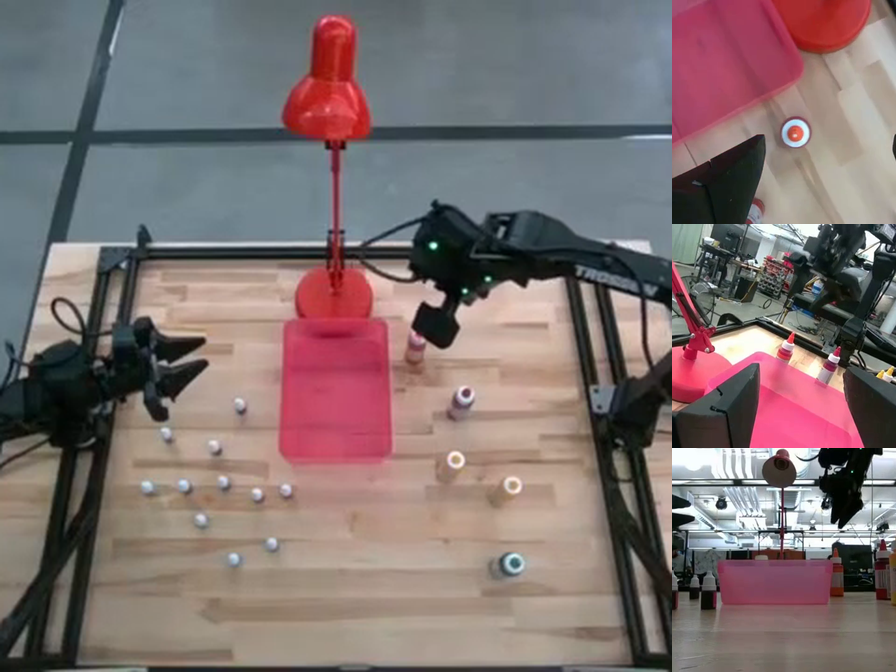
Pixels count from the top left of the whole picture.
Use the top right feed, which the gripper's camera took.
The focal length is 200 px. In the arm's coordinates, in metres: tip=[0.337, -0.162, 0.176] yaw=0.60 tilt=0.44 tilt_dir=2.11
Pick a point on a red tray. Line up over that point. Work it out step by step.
Red tray: at (685, 74)
Where the gripper would land: (818, 134)
Gap right in the picture ≈ -0.188 m
Gap up in the picture ≈ 0.084 m
Picture right, in the arm's axes = (cos(yaw), sin(yaw)) = (cos(0.60), sin(0.60)) = (0.825, 0.565)
Picture up, in the arm's axes = (-sin(yaw), cos(yaw)) = (-0.565, 0.825)
Move = gap right × picture right + gap up × picture up = -0.188 × (0.825, 0.565) + 0.084 × (-0.565, 0.825) = (-0.203, -0.037) m
Goal = tip + move = (0.337, -0.162) + (-0.203, -0.037) = (0.134, -0.199) m
Length of the move = √((-0.203)² + (-0.037)²) = 0.206 m
Already lined up (within 0.02 m)? 0.206 ≥ 0.02, so no
